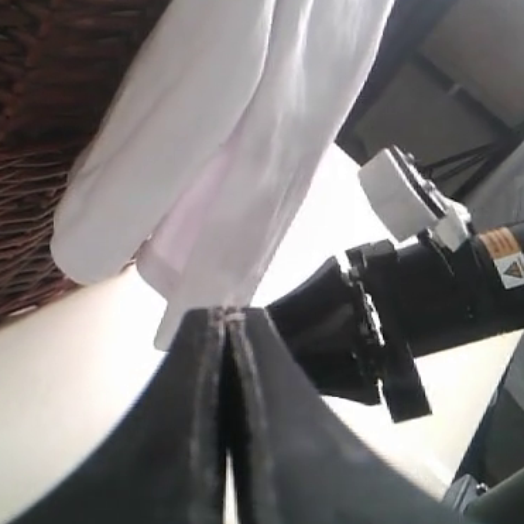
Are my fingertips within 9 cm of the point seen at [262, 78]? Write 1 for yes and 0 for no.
0

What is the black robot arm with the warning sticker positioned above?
A white surface

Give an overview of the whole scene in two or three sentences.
The view looks past two dark gripper fingers at a bright white surface. Pale white or pinkish cloth hangs down next to a brown wicker basket on the left. On the right, a black robot arm with a light-coloured device mounted on it and a warning label reaches in, with a grey background behind it.

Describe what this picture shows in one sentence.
A gripper's dark fingers point toward pale cloth hanging beside a brown woven basket, with a black robot arm on the right.

